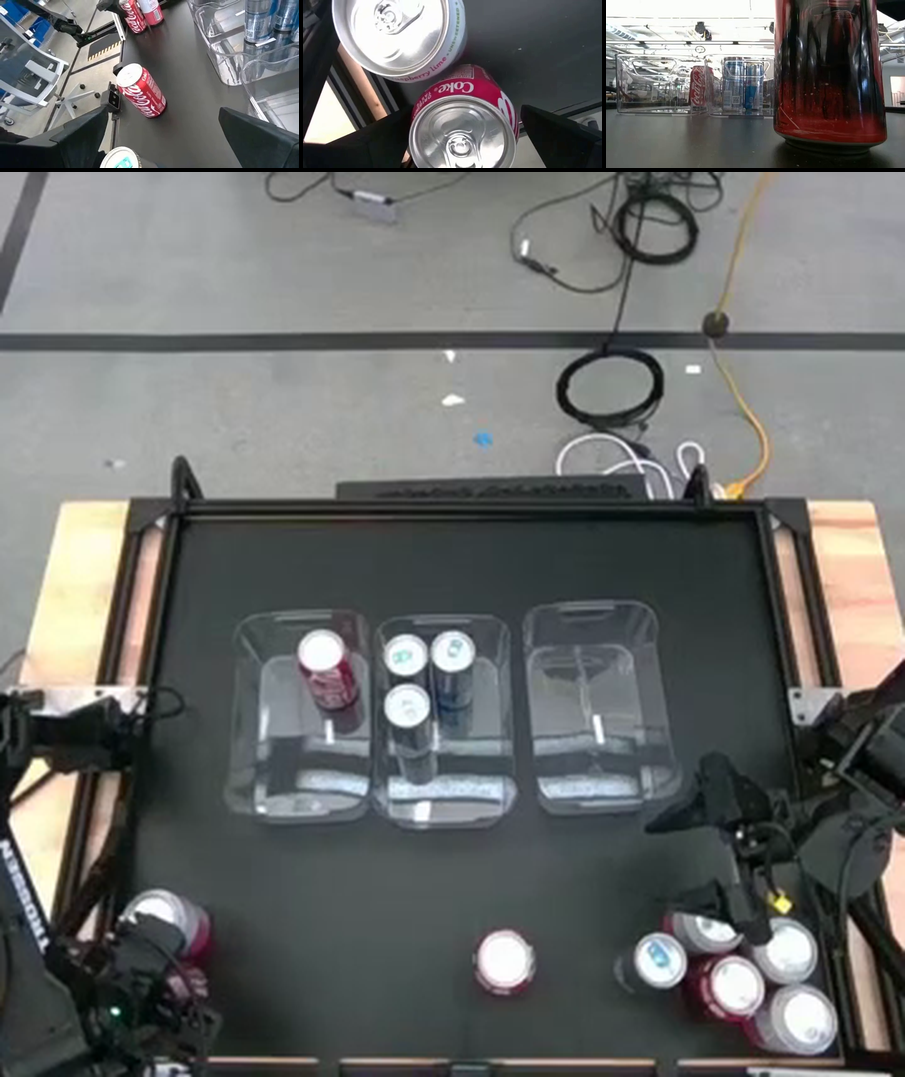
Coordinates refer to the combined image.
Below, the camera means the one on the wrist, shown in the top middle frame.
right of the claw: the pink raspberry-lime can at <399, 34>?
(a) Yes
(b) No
b
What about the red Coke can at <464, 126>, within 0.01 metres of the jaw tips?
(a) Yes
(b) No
b
